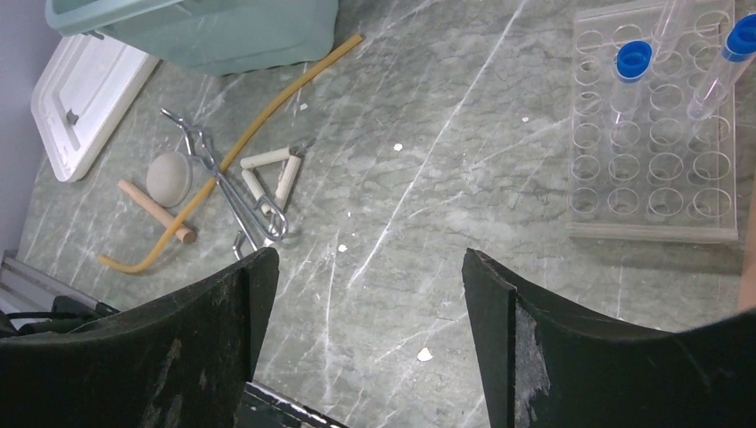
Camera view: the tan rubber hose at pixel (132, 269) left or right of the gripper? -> left
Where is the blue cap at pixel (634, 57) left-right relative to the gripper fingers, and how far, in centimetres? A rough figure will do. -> 12 to the right
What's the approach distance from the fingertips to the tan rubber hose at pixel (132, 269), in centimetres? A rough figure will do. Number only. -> 15
